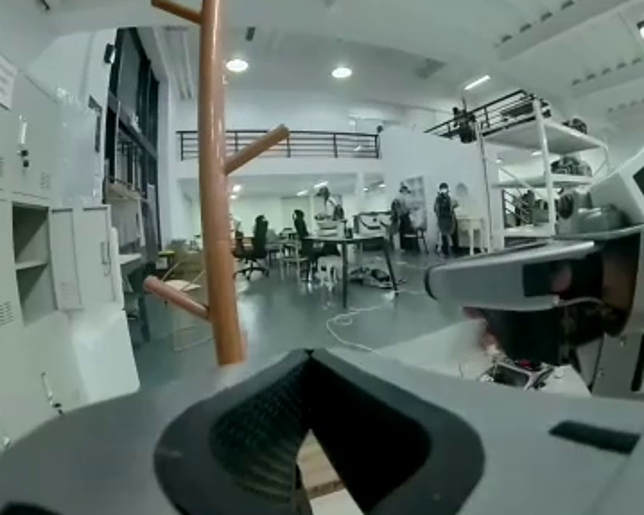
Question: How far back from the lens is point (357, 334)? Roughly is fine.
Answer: 2.3 m

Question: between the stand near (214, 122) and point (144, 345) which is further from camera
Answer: Point (144, 345)

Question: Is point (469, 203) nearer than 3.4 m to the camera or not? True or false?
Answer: False

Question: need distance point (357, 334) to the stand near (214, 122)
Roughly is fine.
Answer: 2.3 m

